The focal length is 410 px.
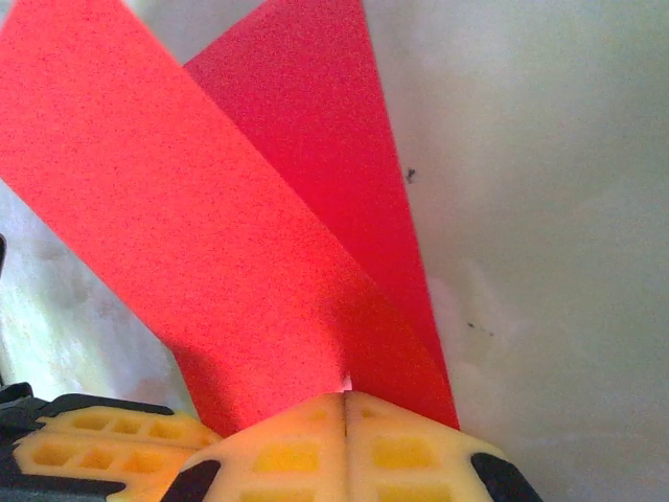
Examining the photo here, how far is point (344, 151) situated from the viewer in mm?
76

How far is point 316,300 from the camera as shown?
89 millimetres

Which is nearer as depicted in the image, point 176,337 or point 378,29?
point 378,29

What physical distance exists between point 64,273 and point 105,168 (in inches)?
4.27

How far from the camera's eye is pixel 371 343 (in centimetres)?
8.3

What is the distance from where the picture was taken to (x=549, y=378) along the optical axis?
0.212 feet

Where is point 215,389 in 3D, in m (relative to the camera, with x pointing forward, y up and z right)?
(0.130, -0.044, -0.039)

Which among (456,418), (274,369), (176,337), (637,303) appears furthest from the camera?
(176,337)

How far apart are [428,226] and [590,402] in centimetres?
3.7

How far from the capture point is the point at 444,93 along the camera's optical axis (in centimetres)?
6.3

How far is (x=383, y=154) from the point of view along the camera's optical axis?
0.072 m

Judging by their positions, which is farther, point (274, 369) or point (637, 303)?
point (274, 369)

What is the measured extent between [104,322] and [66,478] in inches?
3.34

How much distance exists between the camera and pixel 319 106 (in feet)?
0.250

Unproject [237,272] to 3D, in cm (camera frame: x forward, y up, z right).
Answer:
(10.2, -0.5, -2.5)

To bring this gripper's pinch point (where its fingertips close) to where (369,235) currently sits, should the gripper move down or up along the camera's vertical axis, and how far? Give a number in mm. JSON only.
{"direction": "up", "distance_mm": 39}

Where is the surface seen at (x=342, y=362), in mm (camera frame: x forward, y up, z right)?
(90, -24, 1)

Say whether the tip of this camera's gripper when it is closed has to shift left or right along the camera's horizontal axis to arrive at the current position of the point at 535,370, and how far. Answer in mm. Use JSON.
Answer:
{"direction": "right", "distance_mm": 30}

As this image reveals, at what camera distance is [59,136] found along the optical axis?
11.6 cm

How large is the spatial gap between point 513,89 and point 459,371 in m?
0.048

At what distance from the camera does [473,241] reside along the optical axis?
6.7 cm

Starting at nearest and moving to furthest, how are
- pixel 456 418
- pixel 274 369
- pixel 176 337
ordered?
pixel 456 418 < pixel 274 369 < pixel 176 337

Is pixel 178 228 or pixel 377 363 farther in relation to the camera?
pixel 178 228

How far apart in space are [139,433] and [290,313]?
77mm

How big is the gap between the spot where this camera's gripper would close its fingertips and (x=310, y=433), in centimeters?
2.2

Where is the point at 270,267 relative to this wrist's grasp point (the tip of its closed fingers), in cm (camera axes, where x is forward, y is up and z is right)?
(0.2, 3.3, -1.7)

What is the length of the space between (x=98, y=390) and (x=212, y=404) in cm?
11.2
